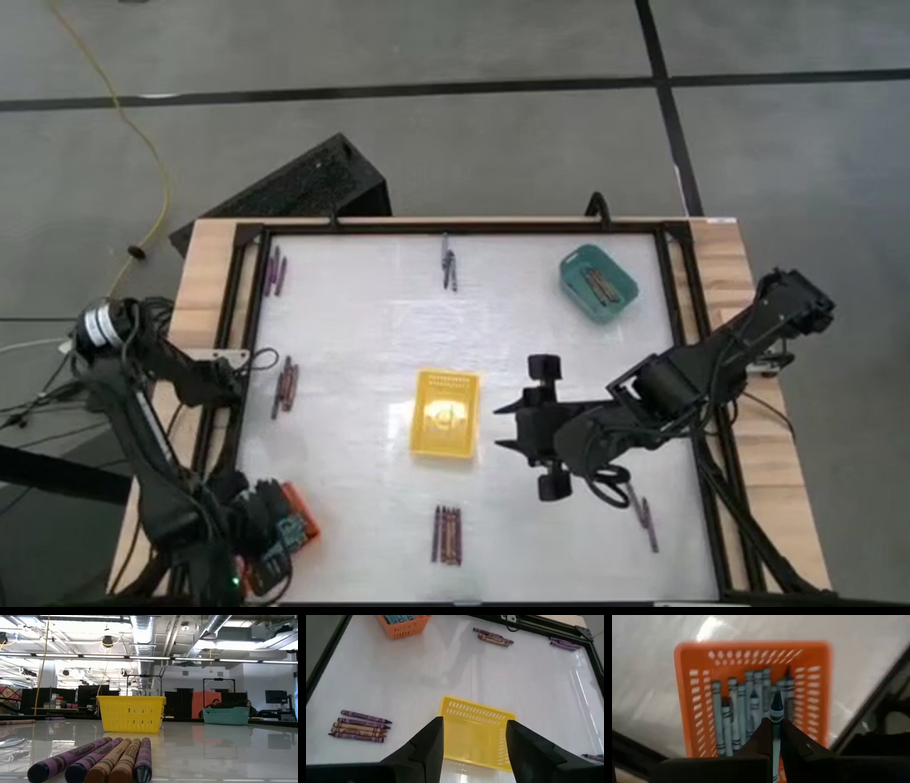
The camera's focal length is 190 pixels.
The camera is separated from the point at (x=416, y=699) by 16.2 in.
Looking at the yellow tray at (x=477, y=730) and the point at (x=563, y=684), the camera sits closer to the yellow tray at (x=477, y=730).
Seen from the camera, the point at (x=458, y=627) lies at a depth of 21.6 in.
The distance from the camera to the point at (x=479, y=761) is 14.9 in.
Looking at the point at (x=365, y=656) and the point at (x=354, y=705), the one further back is the point at (x=365, y=656).
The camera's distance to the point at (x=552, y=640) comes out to 24.4 in.
